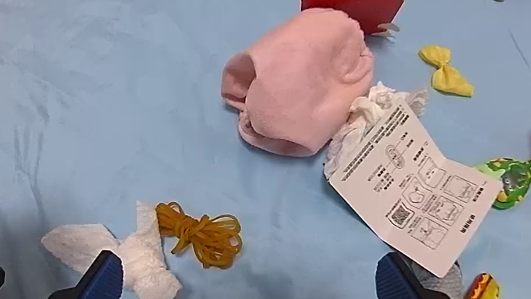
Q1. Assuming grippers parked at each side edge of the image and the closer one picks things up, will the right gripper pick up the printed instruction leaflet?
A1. yes

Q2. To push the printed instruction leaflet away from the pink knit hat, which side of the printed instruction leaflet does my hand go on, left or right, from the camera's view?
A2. left

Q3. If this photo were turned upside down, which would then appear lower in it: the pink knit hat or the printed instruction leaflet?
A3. the pink knit hat

